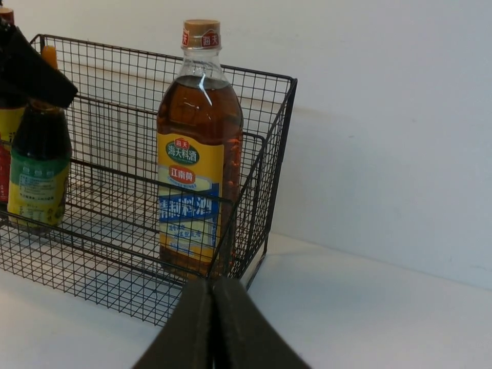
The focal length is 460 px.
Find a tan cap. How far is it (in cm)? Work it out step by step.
Position in the image: (201, 37)
Edges: (183, 34), (220, 34)
Span in the image = 220 - 183 = 37 px
True span ~ 3.3 cm
Distance = focal length * true span / span in the image = 460 * 3.3 / 37 = 41.0 cm
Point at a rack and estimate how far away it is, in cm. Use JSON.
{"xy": [91, 258], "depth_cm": 60.4}
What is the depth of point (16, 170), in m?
0.483
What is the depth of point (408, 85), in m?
0.531
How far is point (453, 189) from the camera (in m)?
0.560
